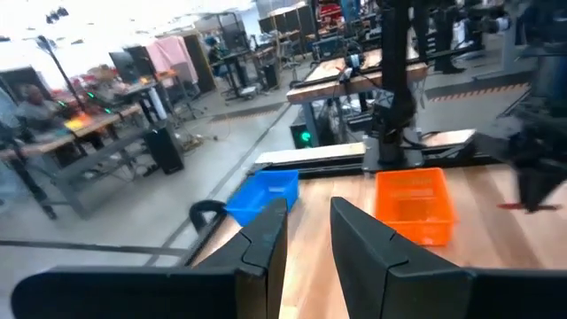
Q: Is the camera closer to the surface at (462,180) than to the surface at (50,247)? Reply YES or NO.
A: YES.
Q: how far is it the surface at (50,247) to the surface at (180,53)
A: ~357 centimetres.
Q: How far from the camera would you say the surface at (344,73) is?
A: ~163 centimetres.
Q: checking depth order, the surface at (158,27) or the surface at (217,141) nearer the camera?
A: The surface at (217,141).
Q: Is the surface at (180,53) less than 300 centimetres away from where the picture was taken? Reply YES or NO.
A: NO.
